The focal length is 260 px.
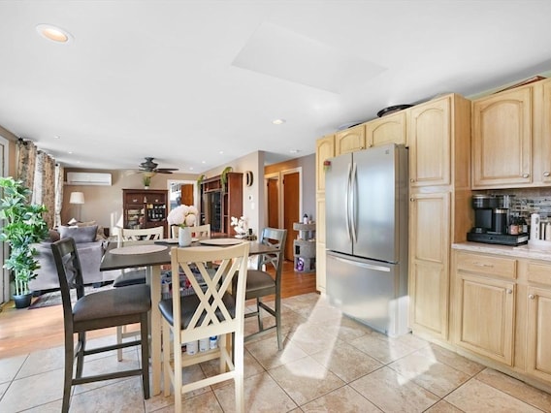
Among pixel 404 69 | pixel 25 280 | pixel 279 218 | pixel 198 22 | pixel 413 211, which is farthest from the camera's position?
pixel 279 218

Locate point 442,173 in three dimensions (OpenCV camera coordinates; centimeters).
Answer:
(144, -29, 235)

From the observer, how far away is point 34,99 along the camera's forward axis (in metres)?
2.48

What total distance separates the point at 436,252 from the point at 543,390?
3.47 ft

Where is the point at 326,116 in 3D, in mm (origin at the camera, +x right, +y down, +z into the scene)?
(602, -1077, 3183)

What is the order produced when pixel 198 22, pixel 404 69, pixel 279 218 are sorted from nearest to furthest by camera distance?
pixel 198 22
pixel 404 69
pixel 279 218

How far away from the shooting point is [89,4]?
4.34 feet

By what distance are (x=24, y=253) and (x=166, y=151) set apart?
9.06ft

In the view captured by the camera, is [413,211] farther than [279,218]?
No

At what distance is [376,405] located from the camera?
1.67m

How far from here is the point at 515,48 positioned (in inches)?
74.2

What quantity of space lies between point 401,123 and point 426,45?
94 cm

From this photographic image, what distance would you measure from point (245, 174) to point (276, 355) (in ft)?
12.8

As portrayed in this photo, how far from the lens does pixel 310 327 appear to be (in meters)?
2.71

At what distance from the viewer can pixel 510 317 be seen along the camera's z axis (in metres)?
1.97

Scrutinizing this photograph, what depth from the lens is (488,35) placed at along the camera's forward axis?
5.64ft

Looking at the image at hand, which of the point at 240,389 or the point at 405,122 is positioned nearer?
the point at 240,389

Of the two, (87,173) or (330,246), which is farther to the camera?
(87,173)

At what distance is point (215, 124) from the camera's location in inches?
136

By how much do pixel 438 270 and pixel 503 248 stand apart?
492 millimetres

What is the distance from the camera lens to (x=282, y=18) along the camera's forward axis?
1511 millimetres

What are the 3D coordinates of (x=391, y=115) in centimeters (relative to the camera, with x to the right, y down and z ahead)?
(117, -92, 273)

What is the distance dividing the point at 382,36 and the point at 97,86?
2.33 meters
